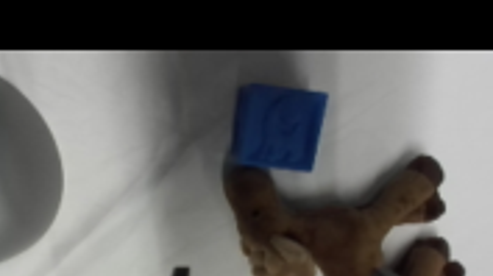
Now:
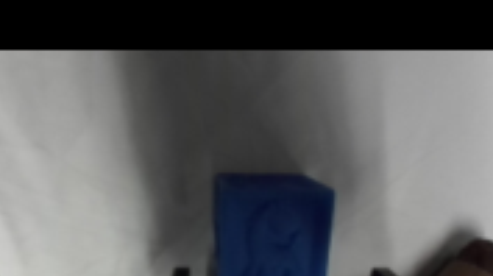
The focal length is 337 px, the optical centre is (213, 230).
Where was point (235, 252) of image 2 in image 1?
[253, 133]
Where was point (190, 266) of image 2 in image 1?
[211, 158]
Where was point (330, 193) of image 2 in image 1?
[323, 97]
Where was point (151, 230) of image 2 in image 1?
[185, 125]
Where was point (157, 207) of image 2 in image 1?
[192, 107]
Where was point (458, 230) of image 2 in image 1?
[409, 148]
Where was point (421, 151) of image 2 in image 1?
[390, 86]
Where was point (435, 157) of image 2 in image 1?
[400, 92]
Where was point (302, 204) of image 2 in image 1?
[304, 102]
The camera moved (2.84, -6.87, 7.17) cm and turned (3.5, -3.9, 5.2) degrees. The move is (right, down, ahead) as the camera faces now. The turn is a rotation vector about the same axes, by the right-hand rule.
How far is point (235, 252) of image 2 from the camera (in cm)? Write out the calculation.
Same point in image 1: (253, 133)
Lens distortion: small
Without the rotation = (253, 133) rotated by (-3.5, 3.9, -5.2) degrees = (268, 150)
Shift in y = 150 - 252 = -102 px
Pixels from centre = 150 - 230 = -80 px
Depth = (focal length · move down - pixels from centre · move ahead) / shift = (337 · (-6.87) - (-80) · 7.17) / (-102) = (-2315.19 - (-573.6)) / (-102) = -1741.59 / (-102) = 17.1 cm
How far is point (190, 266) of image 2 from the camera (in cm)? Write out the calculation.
Same point in image 1: (211, 158)
Lens distortion: small
Without the rotation = (211, 158) rotated by (-3.5, 3.9, -5.2) degrees = (228, 179)
Shift in y = 179 - 266 = -87 px
Pixels from centre = 179 - 230 = -51 px
Depth = (focal length · move down - pixels from centre · move ahead) / shift = (337 · (-6.87) - (-51) · 7.17) / (-87) = (-2315.19 - (-365.67)) / (-87) = -1949.52 / (-87) = 22.4 cm
